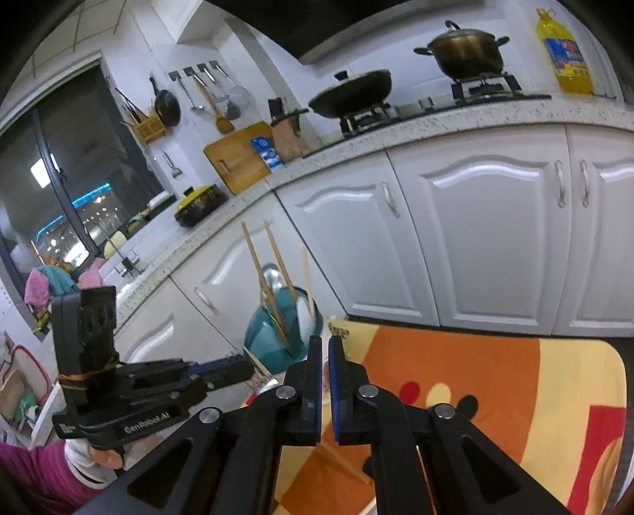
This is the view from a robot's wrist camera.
the chopstick at (344, 461) distance from viewpoint = 24.1 centimeters
measured distance the cup at (274, 337) to the chopstick at (344, 461) = 20.5 centimeters
pixel (317, 182)-pixel (268, 288) closer to camera = pixel (268, 288)
the cup at (274, 337) depth from viewpoint = 35.4 centimeters
